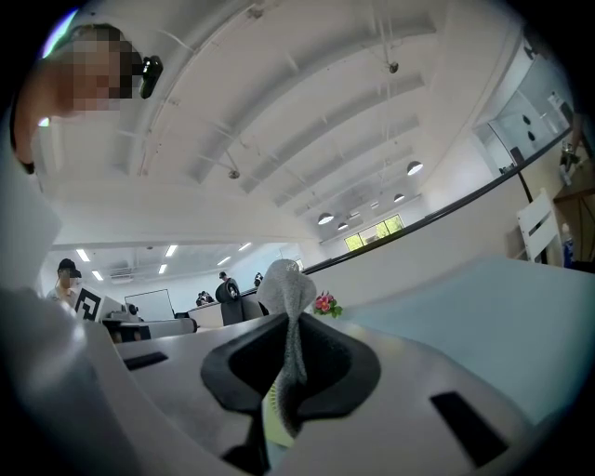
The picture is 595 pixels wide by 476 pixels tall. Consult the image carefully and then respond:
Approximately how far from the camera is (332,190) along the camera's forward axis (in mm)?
5173

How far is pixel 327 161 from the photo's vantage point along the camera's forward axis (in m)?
3.89

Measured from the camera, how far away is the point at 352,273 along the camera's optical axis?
0.64 metres

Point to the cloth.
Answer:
(284, 288)

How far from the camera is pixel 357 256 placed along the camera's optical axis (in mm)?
631

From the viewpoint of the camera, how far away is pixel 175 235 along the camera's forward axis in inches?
75.39

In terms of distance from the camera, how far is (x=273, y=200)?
15.550ft

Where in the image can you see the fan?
[271,416]

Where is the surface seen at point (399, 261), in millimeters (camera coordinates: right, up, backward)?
(450, -85, -535)

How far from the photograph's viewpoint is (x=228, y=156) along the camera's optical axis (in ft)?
7.74

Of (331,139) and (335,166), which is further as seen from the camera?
(335,166)

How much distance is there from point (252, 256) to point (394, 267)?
233.57 inches

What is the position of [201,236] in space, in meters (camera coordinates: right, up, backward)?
(-1.814, 0.112, -2.333)

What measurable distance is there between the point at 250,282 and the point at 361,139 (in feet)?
21.02

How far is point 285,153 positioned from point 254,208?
174.2 centimetres

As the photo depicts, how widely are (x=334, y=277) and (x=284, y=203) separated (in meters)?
4.50

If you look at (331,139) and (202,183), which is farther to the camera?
(331,139)

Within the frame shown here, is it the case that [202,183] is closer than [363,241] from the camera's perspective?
Yes

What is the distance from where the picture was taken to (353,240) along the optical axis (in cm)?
581.7
